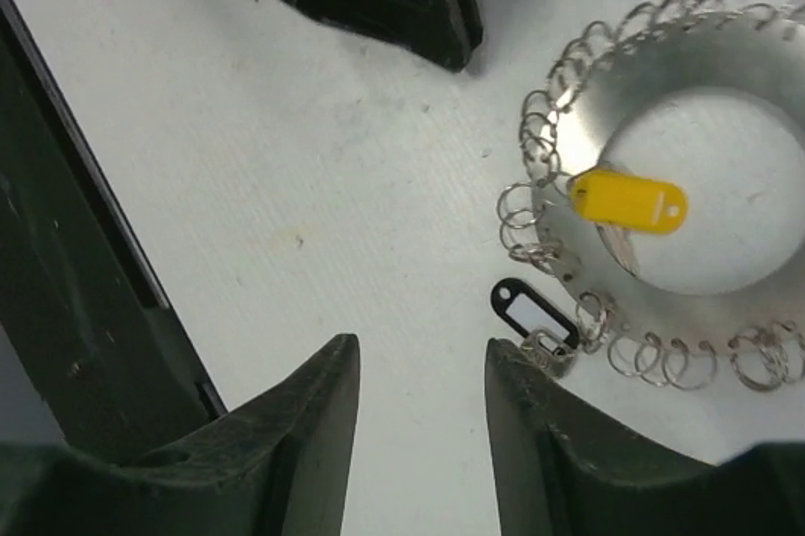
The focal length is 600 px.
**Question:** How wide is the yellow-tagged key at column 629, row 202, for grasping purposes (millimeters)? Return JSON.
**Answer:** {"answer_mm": 21}

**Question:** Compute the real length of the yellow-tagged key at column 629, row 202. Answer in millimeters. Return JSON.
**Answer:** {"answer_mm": 50}

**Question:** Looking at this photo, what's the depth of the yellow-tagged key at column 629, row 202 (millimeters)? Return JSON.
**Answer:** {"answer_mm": 256}

